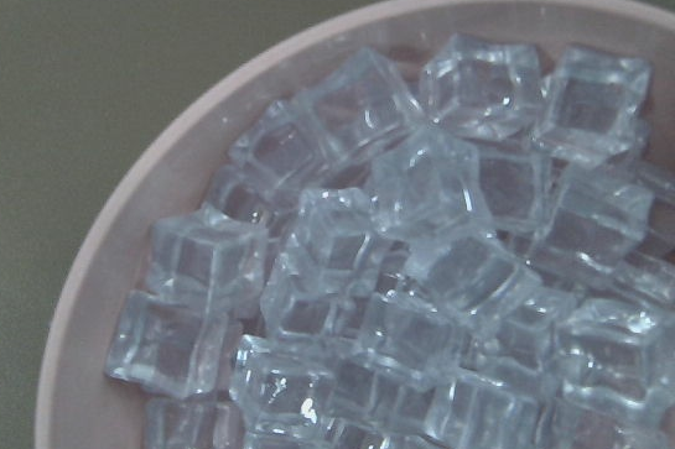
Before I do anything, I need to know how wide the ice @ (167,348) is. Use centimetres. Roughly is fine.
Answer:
Around 3 cm, I'd say.
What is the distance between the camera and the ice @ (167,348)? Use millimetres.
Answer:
It's 149 mm away.
